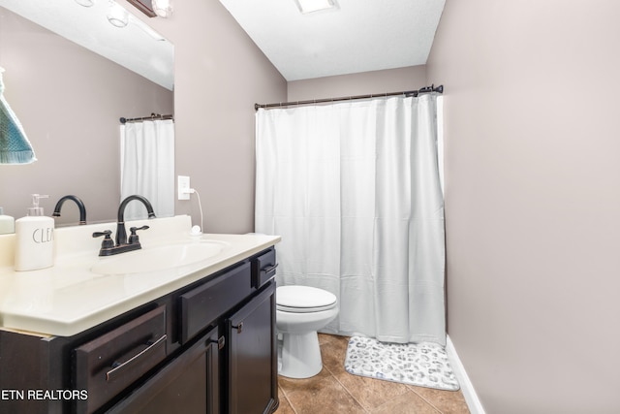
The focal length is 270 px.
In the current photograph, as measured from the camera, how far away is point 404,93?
77.3 inches

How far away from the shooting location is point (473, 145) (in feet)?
4.29

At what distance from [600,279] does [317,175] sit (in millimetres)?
1737

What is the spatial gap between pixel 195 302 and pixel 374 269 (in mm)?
1548

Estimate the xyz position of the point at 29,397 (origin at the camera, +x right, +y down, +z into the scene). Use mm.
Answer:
(-457, 309, 445)

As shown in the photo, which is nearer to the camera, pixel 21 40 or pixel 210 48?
pixel 21 40

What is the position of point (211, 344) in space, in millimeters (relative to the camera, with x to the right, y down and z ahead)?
(-298, 417, 827)

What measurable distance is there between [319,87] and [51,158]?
2.41 metres

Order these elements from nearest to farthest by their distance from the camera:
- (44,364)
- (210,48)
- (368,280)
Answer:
(44,364)
(210,48)
(368,280)

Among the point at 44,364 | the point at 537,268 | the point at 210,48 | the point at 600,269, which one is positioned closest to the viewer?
the point at 44,364

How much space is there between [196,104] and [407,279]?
1.82 m

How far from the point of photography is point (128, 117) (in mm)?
1186

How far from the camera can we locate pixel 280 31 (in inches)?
82.4

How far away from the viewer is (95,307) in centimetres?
49

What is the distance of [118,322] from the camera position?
542 millimetres

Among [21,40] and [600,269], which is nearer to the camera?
[600,269]

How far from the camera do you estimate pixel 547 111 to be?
0.72 meters

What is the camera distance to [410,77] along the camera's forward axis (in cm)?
261

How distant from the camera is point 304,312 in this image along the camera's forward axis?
1568 mm

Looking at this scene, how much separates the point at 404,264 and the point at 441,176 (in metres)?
0.67

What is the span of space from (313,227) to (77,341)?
5.78 feet

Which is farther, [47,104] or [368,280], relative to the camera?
[368,280]

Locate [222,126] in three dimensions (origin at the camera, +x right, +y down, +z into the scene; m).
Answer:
(-0.59, -0.54, 1.83)
